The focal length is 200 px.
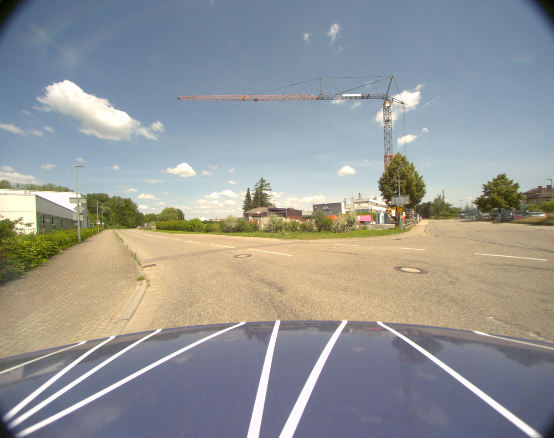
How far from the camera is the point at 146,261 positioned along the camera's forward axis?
9.15 meters

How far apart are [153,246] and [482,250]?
19165 mm

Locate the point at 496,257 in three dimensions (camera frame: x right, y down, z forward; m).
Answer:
(7.92, 1.41, 7.07)

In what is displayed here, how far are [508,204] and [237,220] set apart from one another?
52913 mm

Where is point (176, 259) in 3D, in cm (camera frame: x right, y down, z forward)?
(-463, 187, 908)

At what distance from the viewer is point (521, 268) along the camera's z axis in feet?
18.5

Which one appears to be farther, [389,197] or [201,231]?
[201,231]

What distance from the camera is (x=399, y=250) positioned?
30.9ft

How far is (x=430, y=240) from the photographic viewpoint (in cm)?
1311

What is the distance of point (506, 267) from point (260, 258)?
315 inches

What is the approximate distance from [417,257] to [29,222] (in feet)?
93.2

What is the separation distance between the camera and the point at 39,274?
6347 mm

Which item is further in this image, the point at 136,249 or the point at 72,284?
the point at 136,249

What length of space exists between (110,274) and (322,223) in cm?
1817

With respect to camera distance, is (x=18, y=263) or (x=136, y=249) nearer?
(x=18, y=263)

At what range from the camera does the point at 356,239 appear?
579 inches

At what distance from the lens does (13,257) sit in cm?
568

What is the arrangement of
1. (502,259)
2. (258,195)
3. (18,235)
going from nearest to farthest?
(502,259) < (18,235) < (258,195)

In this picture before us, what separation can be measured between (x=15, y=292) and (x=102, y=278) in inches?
62.2

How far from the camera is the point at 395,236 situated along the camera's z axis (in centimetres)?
1580

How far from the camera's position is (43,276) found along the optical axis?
20.2 ft

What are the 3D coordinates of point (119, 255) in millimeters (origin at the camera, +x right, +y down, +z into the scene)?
(-8452, 1942, 10601)

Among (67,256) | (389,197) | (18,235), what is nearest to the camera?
(18,235)
